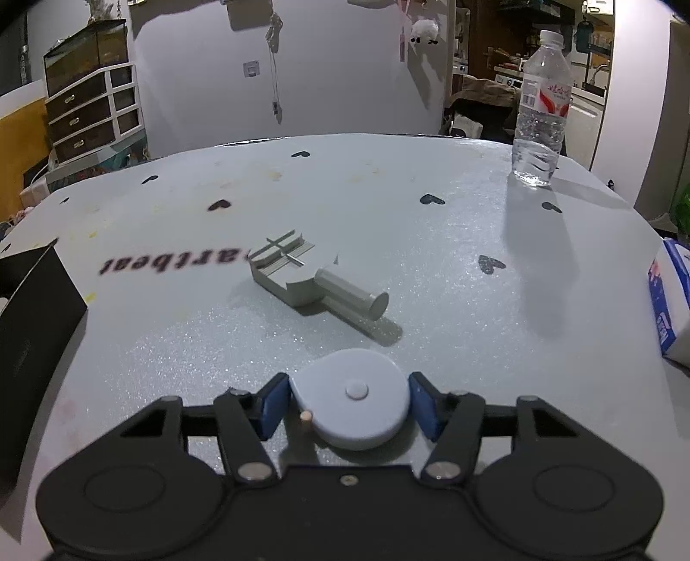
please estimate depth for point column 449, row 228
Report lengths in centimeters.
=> 27.7cm
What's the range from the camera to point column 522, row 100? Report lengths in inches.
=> 12.5in
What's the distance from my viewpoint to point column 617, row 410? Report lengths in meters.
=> 0.138m
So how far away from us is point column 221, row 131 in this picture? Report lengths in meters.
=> 0.975m
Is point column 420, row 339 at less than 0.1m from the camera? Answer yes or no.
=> No
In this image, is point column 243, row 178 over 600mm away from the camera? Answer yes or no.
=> No
